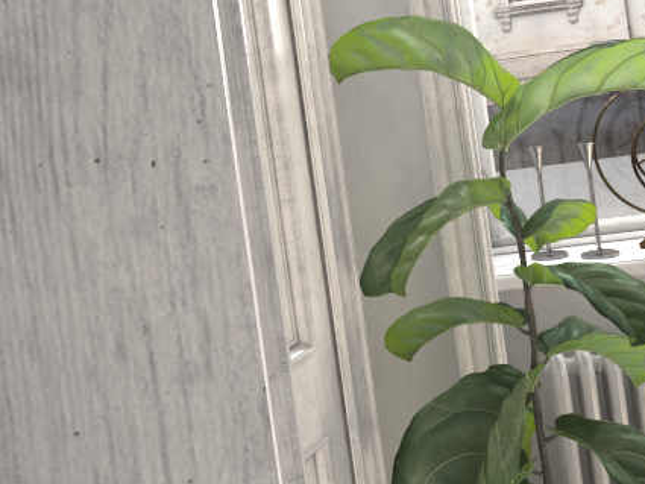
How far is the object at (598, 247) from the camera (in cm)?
343.8
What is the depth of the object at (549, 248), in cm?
350.8
